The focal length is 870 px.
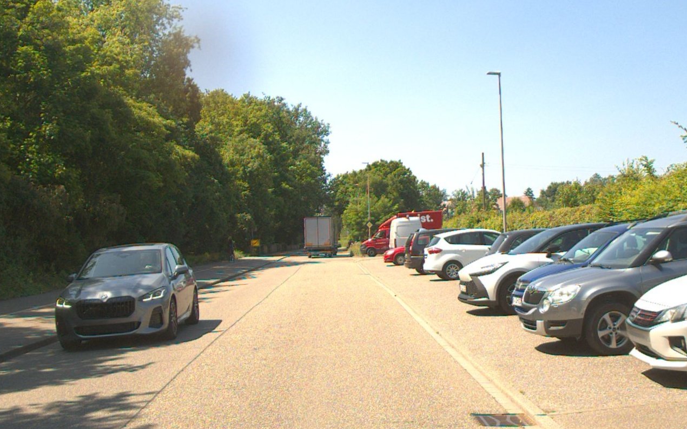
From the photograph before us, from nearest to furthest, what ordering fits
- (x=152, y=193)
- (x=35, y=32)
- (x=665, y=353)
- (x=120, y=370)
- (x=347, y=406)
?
(x=347, y=406)
(x=665, y=353)
(x=120, y=370)
(x=35, y=32)
(x=152, y=193)

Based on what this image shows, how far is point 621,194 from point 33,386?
20801 mm

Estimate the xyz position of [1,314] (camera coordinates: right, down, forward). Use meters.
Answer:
(-7.83, 2.18, 20.14)

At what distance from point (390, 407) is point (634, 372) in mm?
2998

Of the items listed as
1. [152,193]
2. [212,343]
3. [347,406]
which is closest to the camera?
[347,406]

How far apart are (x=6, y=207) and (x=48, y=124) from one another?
4775 mm

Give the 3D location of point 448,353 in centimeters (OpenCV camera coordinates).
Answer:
(143, 181, 1181)

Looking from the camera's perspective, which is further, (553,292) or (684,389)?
(553,292)

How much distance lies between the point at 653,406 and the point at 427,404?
2.01 metres

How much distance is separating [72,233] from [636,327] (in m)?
32.2

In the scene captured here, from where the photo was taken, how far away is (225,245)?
79.6 metres

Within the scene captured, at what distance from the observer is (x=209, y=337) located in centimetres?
1398

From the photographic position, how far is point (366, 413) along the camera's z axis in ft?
25.6

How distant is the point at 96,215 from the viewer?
38.6 meters

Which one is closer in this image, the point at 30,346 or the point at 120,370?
the point at 120,370

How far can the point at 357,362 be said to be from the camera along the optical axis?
1096 centimetres

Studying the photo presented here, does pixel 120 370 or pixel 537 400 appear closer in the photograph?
pixel 537 400

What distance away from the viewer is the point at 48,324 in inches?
684

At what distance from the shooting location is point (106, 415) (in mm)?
7754

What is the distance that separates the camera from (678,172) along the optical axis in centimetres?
2196

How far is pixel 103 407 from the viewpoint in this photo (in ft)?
27.0

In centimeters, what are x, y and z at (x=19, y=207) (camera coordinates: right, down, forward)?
(-1115, -22, 3029)

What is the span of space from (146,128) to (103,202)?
10052 millimetres
